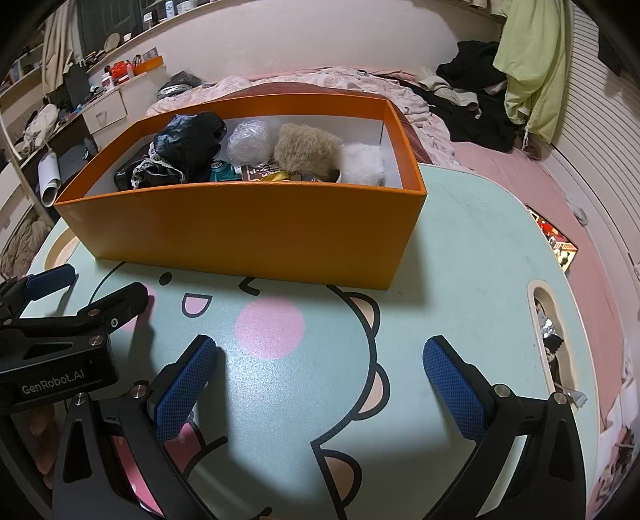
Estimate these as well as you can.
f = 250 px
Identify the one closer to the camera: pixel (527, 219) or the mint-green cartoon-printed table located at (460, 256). The mint-green cartoon-printed table located at (460, 256).
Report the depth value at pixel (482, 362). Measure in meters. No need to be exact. Maybe 0.10 meters.
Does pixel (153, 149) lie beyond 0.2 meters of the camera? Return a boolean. false
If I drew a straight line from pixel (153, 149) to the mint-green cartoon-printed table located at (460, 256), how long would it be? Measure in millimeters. Around 225 millimeters.
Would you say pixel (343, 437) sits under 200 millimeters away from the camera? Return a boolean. true
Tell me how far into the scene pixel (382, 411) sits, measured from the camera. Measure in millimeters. 92 millimeters.
